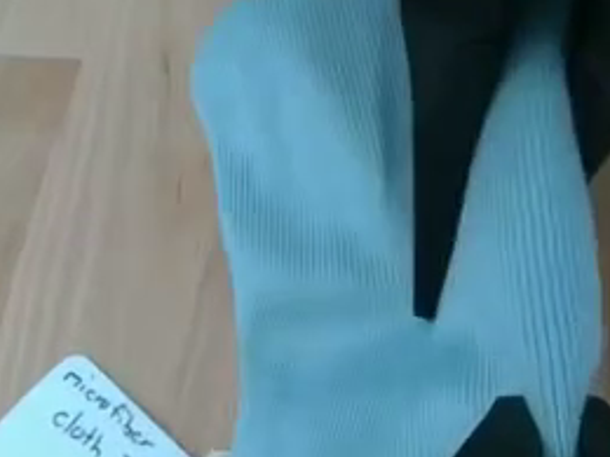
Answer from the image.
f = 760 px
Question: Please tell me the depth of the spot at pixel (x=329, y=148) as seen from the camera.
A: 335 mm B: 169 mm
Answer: B

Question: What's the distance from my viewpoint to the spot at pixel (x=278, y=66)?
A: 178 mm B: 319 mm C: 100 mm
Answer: A

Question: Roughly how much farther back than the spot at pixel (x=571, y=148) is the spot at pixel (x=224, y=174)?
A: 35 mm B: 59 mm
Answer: B

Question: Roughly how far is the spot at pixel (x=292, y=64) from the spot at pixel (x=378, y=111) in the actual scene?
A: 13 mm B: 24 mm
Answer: B

